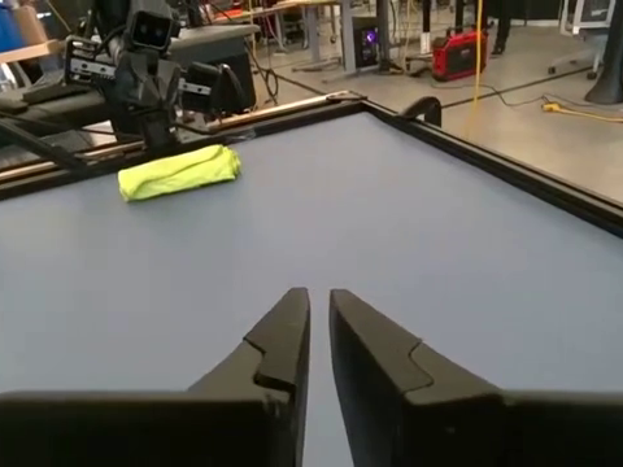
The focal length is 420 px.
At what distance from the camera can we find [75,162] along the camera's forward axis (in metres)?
0.71

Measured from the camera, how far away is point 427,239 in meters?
0.41

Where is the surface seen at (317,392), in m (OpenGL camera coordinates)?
(0.003, -0.103, -0.271)

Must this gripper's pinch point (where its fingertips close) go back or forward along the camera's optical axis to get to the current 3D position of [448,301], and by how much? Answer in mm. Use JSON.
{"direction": "forward", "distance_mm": 226}

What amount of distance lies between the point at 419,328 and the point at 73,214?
53.1 centimetres

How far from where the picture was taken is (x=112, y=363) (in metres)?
0.32

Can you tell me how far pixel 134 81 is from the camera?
484mm

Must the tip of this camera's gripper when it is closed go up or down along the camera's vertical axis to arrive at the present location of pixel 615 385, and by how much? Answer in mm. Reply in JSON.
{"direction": "down", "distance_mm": 68}

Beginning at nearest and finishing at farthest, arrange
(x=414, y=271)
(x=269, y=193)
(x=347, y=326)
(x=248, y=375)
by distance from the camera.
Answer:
(x=248, y=375) < (x=347, y=326) < (x=414, y=271) < (x=269, y=193)

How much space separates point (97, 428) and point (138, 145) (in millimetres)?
768

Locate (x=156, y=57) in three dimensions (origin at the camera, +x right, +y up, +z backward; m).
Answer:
(-0.194, 0.220, -0.510)

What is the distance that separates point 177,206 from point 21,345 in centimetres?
26.8

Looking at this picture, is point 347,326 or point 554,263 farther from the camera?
point 554,263

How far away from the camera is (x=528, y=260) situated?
1.205 feet

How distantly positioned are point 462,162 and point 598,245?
22.1cm

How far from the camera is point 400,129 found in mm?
719

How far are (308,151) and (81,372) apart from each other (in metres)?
0.48

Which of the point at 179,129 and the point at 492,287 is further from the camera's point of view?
the point at 179,129

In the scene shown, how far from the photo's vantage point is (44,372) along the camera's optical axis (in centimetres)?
31.6

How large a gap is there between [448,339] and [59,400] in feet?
0.97

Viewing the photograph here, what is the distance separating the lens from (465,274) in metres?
0.36

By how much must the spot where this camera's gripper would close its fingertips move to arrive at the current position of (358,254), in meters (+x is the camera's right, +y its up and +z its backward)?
(0.043, -0.001, -0.297)

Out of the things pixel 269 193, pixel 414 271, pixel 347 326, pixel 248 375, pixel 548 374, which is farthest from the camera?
pixel 269 193

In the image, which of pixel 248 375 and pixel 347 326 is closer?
pixel 248 375

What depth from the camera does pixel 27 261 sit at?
489 millimetres

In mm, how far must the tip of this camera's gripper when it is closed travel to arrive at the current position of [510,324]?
244

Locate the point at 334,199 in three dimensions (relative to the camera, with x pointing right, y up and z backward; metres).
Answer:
(0.026, 0.042, -0.520)
